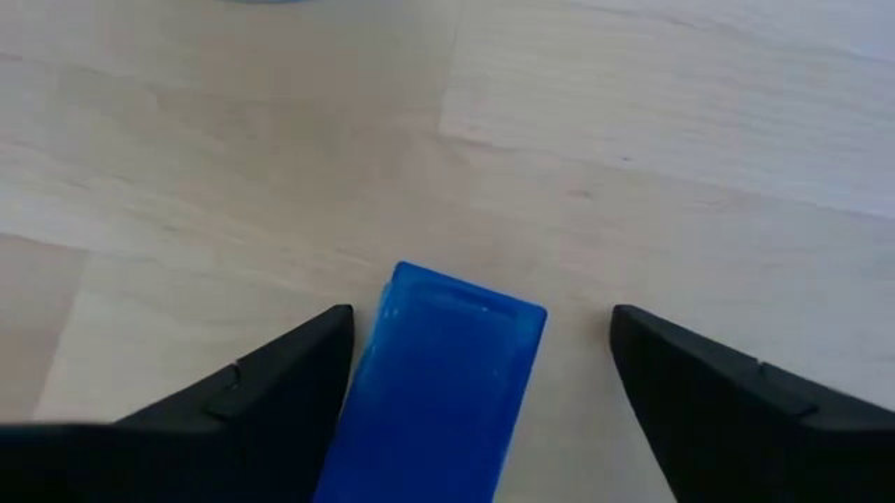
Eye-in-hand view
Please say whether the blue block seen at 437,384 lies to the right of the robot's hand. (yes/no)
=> No
